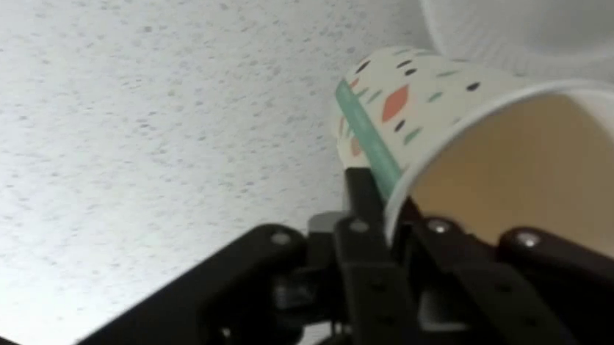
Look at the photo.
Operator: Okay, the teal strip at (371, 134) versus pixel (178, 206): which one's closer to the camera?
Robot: teal strip at (371, 134)
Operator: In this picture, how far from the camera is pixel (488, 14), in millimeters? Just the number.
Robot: 307
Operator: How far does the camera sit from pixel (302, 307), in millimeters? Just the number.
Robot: 124
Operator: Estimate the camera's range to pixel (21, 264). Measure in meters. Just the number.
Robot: 0.325
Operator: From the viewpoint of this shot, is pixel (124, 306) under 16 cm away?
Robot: No.
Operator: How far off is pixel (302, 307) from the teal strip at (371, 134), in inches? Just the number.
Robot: 3.0
